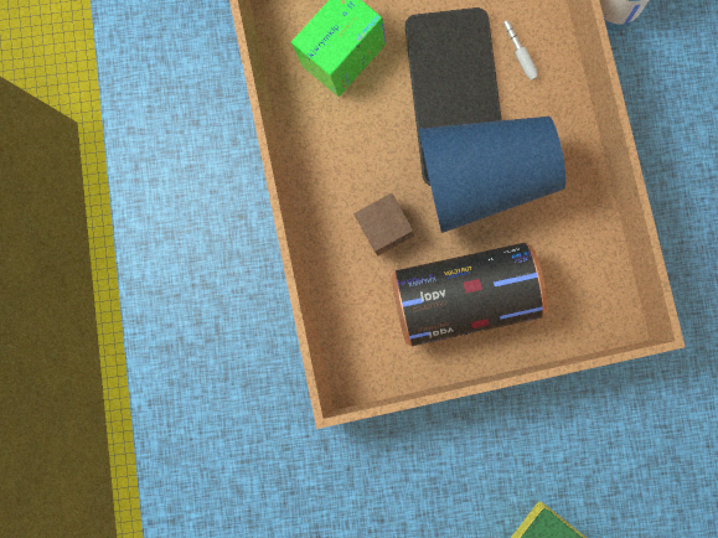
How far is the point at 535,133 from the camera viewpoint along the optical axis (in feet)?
2.008

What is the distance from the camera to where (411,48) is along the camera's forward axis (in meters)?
0.706

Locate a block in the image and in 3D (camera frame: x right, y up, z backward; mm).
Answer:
[385, 224], at (23, 38, -665)

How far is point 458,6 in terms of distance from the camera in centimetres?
71.4

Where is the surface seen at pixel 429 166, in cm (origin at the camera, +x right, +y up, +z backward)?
(5.6, 8.0, -60.7)

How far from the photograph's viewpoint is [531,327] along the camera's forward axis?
2.244ft

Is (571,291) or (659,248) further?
(571,291)

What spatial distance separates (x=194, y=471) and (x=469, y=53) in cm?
44.7

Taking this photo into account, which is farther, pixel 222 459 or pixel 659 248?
pixel 222 459

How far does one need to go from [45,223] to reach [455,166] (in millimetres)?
844

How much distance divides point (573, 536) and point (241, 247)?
1.251 ft

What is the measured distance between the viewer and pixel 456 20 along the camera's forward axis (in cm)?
70.5

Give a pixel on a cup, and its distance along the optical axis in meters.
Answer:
[491,166], 0.607 meters

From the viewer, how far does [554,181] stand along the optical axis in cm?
61.9

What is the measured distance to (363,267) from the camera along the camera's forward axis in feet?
2.303

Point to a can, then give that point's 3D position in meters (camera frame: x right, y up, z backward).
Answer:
(469,294), at (0.090, -0.021, -0.626)

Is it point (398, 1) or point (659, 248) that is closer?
point (659, 248)

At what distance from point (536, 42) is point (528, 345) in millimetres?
277

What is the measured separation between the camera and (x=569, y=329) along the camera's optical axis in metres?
0.681

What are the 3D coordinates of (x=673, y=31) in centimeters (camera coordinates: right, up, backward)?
(29.1, 22.0, -69.7)
